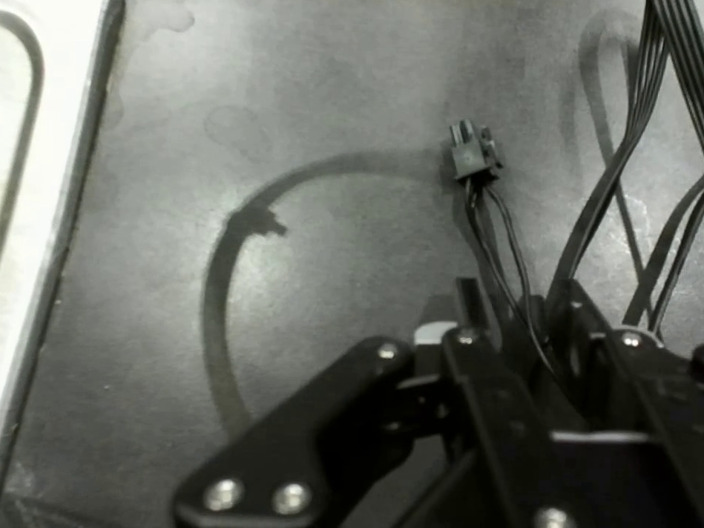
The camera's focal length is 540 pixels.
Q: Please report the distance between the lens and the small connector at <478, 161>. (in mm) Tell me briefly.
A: Relative to the camera, the small connector at <478, 161> sits at a depth of 190 millimeters.
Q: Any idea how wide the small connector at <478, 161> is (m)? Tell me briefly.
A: The width of the small connector at <478, 161> is 0.016 meters.
